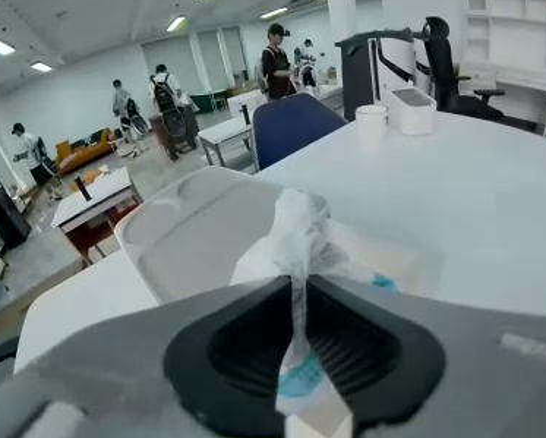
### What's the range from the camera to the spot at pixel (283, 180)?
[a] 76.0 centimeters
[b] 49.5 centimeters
[b] 49.5 centimeters

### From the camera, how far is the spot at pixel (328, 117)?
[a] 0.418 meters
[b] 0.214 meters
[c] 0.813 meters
[c] 0.813 meters

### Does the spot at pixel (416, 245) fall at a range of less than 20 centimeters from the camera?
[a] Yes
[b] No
[b] No

